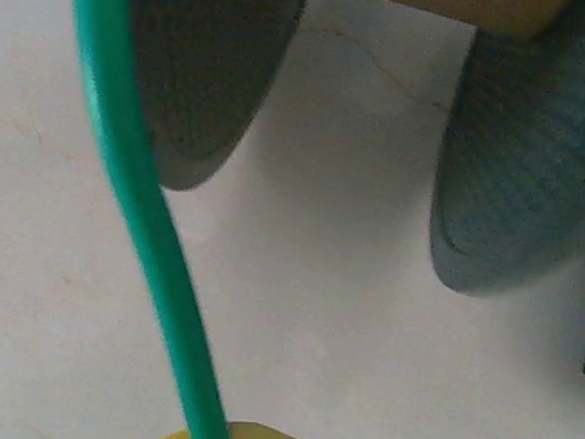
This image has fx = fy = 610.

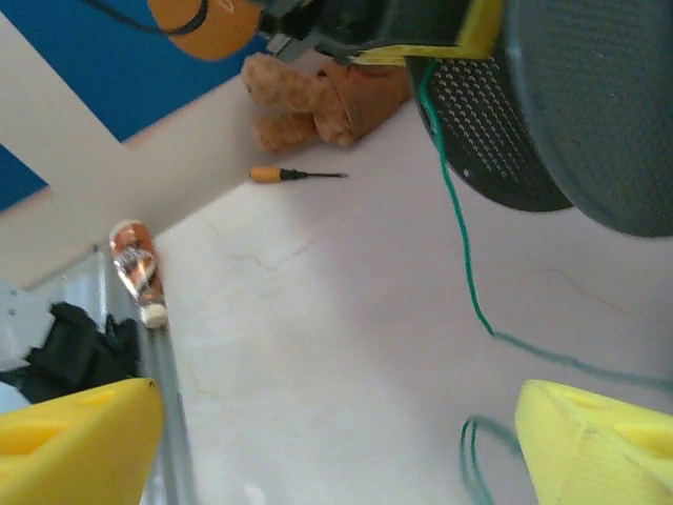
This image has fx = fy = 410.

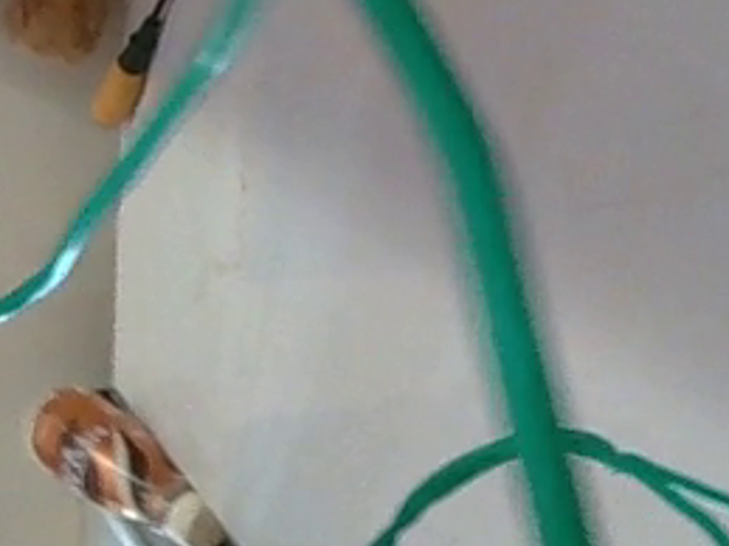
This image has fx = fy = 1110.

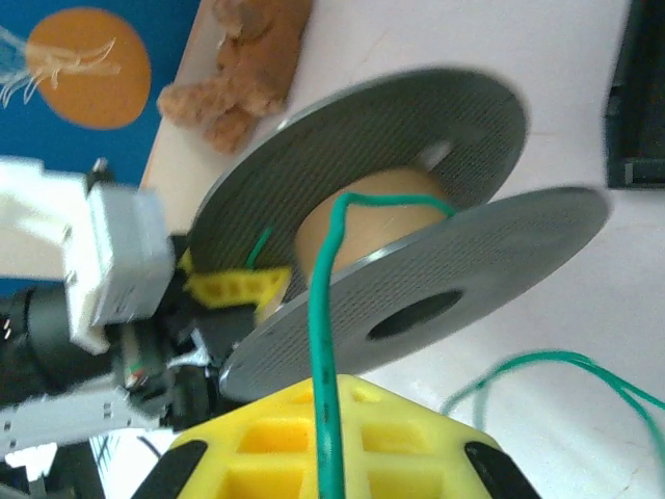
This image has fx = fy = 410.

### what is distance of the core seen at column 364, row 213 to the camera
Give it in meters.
about 0.189 m

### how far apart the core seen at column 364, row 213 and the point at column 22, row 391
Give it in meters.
about 0.187 m

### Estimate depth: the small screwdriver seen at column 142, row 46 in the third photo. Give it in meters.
about 0.657 m

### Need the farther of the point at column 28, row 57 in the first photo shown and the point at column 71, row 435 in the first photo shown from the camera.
the point at column 28, row 57 in the first photo shown

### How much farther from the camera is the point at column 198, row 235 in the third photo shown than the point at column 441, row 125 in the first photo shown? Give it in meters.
0.411 m

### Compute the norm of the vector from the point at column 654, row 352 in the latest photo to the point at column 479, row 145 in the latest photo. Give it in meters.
about 0.237 m

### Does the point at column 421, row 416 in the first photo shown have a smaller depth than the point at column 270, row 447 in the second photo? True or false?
true

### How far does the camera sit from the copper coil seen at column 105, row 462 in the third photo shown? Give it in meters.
about 0.685 m

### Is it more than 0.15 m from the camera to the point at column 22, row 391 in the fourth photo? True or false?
true

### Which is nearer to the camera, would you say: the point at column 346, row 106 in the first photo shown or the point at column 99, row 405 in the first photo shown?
the point at column 99, row 405 in the first photo shown

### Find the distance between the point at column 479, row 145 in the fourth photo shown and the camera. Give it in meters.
about 0.206 m

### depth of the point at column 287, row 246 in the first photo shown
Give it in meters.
about 0.190 m

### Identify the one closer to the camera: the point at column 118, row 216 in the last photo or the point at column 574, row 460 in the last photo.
the point at column 118, row 216 in the last photo

